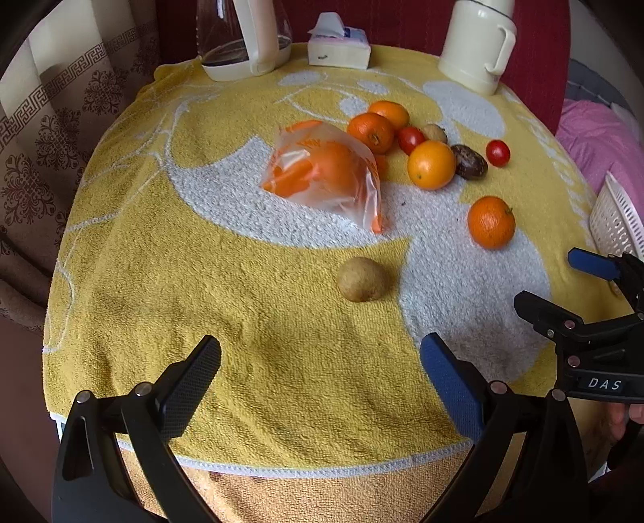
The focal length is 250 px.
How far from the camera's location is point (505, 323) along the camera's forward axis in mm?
137

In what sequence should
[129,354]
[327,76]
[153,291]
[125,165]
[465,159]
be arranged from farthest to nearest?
[327,76] > [125,165] > [465,159] > [153,291] > [129,354]

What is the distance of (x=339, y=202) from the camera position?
152 millimetres

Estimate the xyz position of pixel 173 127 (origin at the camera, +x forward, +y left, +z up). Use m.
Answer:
(0.216, 0.168, 0.159)

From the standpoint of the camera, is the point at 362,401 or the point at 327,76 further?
the point at 327,76

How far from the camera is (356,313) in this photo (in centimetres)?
14.5

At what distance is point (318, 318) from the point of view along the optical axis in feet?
0.47

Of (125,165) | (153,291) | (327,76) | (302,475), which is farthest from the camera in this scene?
(327,76)

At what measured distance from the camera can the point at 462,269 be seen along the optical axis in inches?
6.10

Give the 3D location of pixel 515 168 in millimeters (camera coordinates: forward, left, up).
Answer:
(206, -230, 114)

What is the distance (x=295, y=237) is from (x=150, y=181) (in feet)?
0.52

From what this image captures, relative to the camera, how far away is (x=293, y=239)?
0.16 metres

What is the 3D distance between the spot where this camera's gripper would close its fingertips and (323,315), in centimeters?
1.4

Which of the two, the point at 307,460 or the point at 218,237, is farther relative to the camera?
the point at 218,237

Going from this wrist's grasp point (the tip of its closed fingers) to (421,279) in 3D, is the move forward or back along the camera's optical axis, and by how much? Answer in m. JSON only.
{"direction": "forward", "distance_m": 0.022}

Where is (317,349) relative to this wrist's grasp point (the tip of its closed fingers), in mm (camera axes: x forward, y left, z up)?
(1, 1, -12)

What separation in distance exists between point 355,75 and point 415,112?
0.12m

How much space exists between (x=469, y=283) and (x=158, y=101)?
1.508 ft

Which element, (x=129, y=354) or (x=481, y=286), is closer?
(x=129, y=354)

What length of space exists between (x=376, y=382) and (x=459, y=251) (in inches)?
4.33

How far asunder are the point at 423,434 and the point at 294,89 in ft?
1.15

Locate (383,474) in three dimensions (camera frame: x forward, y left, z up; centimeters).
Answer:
(10.0, -3.6, -11.8)

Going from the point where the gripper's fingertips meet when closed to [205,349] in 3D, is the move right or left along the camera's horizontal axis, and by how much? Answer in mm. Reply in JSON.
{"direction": "left", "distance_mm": 49}

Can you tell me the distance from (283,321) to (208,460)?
101 mm

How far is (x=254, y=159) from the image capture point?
0.20 metres

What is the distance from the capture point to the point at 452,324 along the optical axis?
138 mm

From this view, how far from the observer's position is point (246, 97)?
0.24 metres
